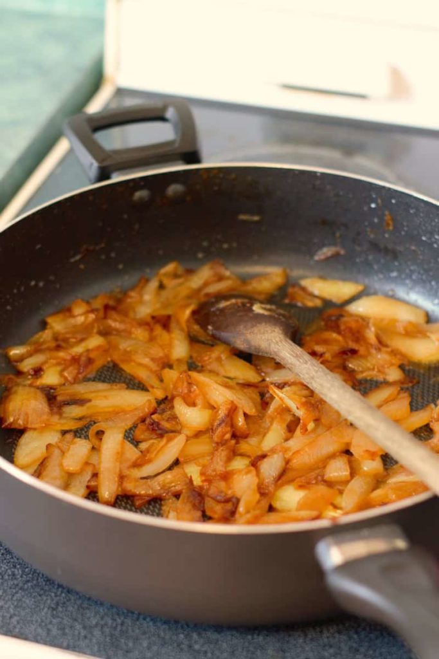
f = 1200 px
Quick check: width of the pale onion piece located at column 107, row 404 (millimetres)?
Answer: approximately 17 millimetres
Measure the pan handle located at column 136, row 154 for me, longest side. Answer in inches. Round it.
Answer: approximately 3 inches
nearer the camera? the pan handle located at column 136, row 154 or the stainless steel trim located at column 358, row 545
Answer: the stainless steel trim
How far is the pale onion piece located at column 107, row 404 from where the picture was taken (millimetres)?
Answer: approximately 727 millimetres
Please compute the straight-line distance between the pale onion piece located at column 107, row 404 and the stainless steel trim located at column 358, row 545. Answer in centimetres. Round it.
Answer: approximately 23 centimetres
